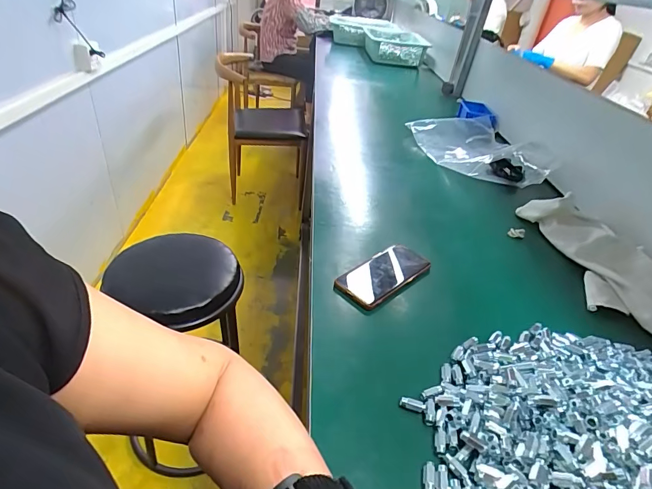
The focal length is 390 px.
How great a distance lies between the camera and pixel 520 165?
3.504 feet

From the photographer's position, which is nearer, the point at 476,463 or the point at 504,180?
the point at 476,463

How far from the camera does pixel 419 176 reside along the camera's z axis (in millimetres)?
1038

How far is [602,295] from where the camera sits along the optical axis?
24.93 inches

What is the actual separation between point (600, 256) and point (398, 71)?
2.006 meters

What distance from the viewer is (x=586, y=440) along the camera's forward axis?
0.382 meters

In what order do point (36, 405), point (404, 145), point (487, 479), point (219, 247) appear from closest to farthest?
point (36, 405) < point (487, 479) < point (219, 247) < point (404, 145)

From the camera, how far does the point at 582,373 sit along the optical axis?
0.475 meters

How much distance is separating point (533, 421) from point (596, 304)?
302 mm

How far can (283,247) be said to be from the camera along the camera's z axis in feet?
6.704

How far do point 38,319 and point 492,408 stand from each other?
1.424 feet

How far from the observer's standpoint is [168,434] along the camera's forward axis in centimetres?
29.9

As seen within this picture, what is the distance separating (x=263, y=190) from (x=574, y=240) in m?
2.139

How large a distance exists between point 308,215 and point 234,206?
56.0 centimetres

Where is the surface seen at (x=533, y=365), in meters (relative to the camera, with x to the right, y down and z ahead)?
(0.262, 0.153, 0.496)

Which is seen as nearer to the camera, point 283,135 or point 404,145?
point 404,145

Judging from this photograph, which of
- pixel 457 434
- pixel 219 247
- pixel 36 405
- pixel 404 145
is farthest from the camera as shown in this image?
pixel 404 145

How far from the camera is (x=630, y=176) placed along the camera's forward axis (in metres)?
0.874

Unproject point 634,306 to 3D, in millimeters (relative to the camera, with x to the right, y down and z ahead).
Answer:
(482, 97, 612)

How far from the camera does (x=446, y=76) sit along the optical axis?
2.391m

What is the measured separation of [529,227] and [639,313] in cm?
25.5

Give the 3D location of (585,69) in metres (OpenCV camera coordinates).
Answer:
(1.374, -0.927, 2.073)

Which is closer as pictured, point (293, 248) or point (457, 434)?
point (457, 434)
